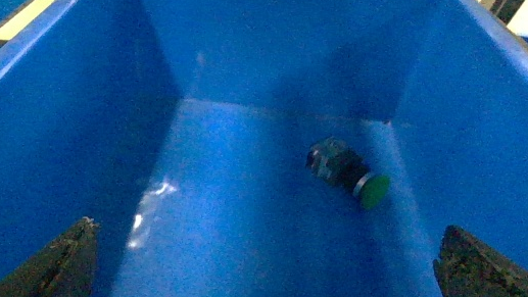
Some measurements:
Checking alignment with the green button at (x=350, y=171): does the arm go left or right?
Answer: Right
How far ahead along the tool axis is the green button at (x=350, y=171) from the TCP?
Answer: 24.9 cm
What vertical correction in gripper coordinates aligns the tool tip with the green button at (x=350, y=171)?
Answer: 15.1 cm down
